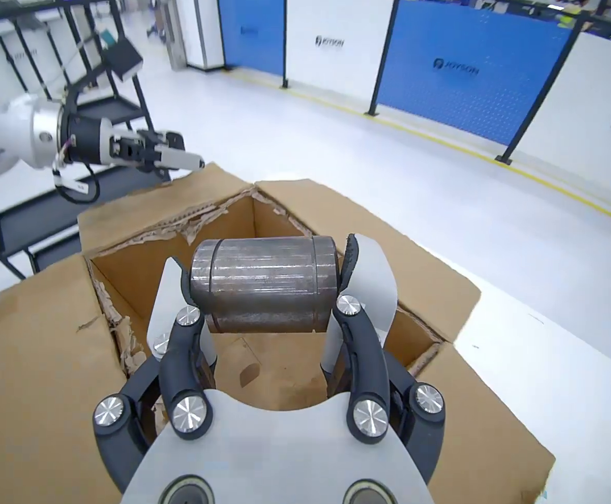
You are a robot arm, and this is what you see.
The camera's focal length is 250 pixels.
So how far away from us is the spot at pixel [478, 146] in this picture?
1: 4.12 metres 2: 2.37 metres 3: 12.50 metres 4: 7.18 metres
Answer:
2
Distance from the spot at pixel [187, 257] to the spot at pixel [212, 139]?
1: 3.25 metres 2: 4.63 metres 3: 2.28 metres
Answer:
3
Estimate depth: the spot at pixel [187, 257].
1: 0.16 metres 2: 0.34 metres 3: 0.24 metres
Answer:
2
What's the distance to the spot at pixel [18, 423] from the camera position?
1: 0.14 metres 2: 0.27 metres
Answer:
1
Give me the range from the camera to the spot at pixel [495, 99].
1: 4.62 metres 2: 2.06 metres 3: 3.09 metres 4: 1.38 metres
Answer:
2
